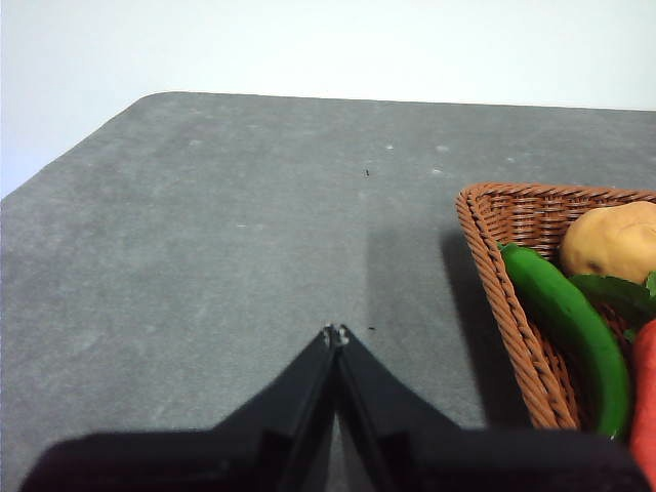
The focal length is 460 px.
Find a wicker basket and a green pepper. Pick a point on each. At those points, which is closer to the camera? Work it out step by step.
Wicker basket: at (529, 214), depth ~ 35.0 cm
Green pepper: at (572, 325), depth ~ 26.0 cm
Comparison: 26.0 < 35.0
Closer: green pepper
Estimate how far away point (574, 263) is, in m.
0.312
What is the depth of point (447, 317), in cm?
31.6
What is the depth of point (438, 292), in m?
0.338
